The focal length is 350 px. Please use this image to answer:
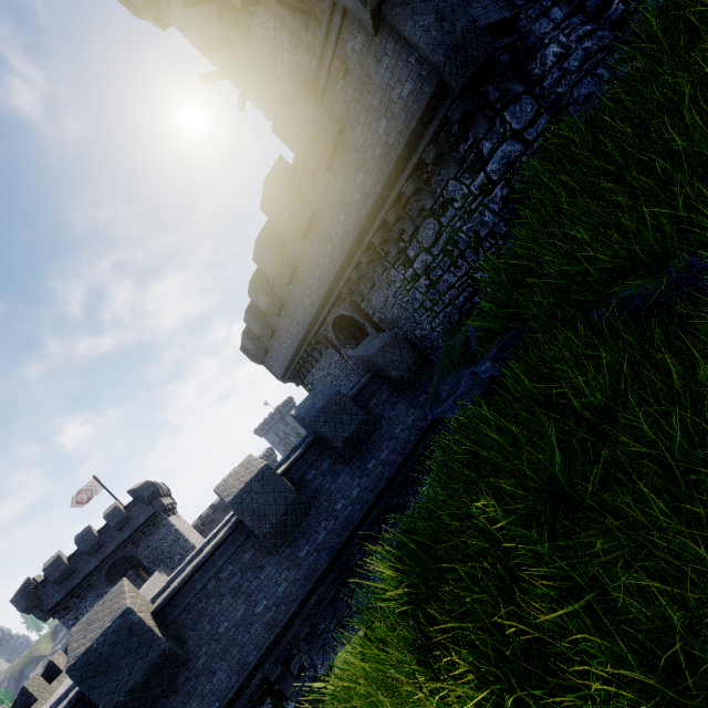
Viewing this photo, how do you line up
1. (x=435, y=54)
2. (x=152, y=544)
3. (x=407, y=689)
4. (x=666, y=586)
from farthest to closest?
(x=152, y=544) → (x=435, y=54) → (x=407, y=689) → (x=666, y=586)

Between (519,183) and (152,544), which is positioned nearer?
(519,183)

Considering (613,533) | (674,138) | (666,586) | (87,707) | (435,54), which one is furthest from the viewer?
(87,707)

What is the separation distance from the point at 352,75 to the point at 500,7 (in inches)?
123

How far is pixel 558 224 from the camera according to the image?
16.2ft

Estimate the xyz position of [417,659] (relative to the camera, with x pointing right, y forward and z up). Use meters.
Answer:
(0.68, 3.78, -3.26)

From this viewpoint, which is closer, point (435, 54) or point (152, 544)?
point (435, 54)

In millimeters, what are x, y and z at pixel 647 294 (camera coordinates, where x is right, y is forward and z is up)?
(3332, 4016, 671)

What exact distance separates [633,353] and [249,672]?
33.1ft

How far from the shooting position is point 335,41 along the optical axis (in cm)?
736

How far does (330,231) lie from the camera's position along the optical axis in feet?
37.2

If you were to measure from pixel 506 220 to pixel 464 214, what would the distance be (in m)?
1.02

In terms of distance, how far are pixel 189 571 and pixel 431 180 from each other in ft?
36.3

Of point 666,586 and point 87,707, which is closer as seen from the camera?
point 666,586

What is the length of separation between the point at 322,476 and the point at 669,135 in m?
9.75

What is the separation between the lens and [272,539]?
8.95 metres

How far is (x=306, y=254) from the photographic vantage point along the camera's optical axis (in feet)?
42.4

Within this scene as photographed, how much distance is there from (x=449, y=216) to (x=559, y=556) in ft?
25.5

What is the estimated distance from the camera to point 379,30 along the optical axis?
6.77 m

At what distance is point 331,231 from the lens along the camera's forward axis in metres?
11.3

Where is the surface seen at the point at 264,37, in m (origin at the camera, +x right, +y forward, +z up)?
(-3.56, 14.16, 12.68)

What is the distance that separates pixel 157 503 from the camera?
32.8 m

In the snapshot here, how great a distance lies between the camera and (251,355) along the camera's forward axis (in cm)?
2370
